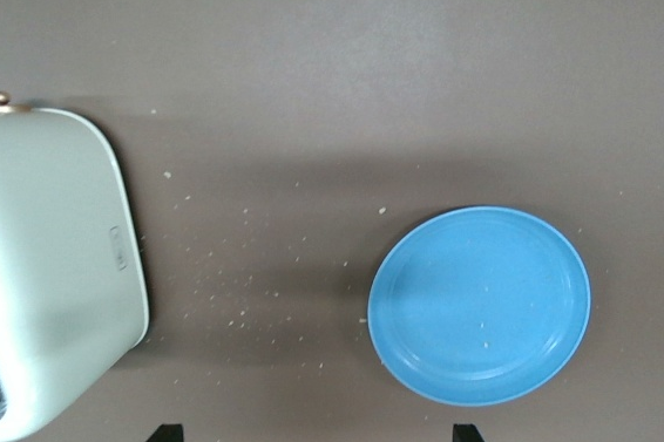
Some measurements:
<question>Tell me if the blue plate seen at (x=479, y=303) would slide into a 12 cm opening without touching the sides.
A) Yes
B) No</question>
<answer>B</answer>
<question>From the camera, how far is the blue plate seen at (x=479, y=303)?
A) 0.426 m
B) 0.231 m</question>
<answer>A</answer>
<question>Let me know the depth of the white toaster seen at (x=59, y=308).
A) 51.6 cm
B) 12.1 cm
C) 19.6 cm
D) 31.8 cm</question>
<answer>D</answer>
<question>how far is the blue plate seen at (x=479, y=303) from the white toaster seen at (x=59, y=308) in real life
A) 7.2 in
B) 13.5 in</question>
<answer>B</answer>
